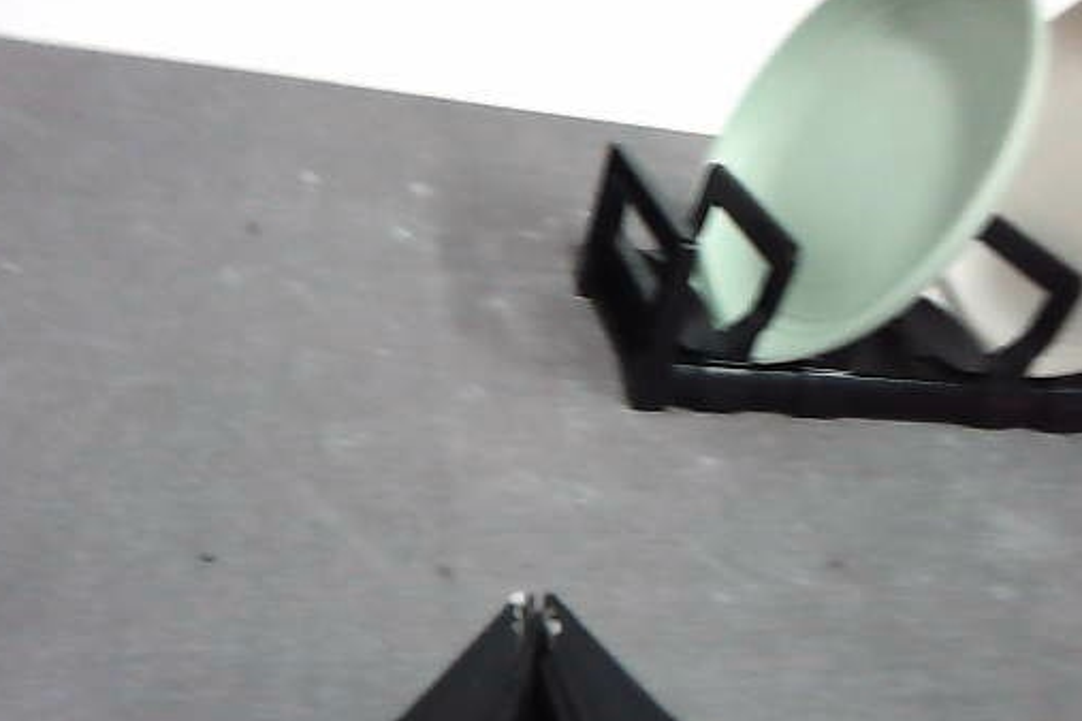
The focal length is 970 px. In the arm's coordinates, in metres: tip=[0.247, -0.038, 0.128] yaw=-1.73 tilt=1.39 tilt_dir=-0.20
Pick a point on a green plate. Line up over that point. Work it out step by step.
Green plate: at (882, 131)
Where the gripper would land: below the picture
Gap right in the picture ≈ 0.162 m
Gap up in the picture ≈ 0.350 m
Picture right, in the arm's axes = (cos(yaw), sin(yaw)) = (cos(-1.73), sin(-1.73)) = (-0.159, -0.987)
Picture up, in the arm's axes = (-sin(yaw), cos(yaw)) = (0.987, -0.159)
Move = gap right * picture right + gap up * picture up = 0.162 * (-0.159, -0.987) + 0.350 * (0.987, -0.159) = (0.320, -0.216) m
New position = tip + move = (0.247, -0.038) + (0.320, -0.216) = (0.567, -0.254) m
Distance to move = sqrt(0.320^2 + (-0.216)^2) = 0.386 m
Already lined up (within 0.02 m)? 0.386 >= 0.02, so no
